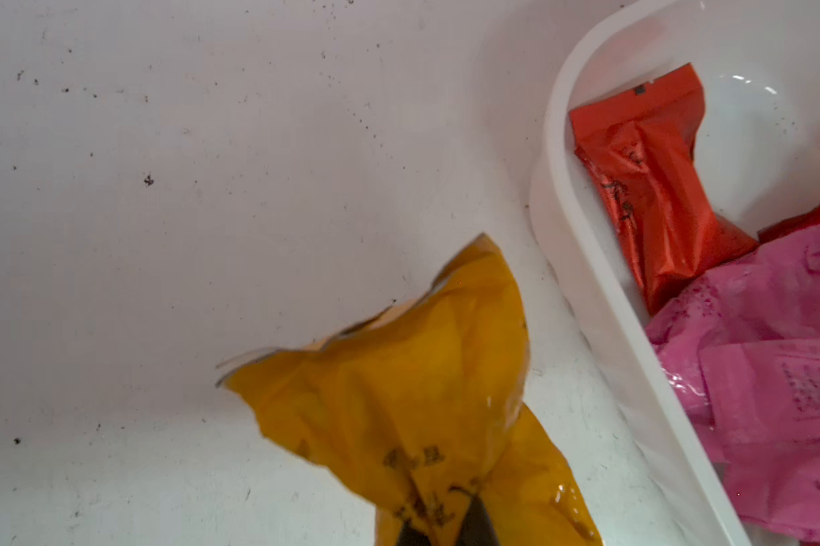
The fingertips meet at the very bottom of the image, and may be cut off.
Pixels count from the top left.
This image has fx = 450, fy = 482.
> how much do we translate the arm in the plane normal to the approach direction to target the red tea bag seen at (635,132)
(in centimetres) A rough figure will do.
8 centimetres to the right and 5 centimetres up
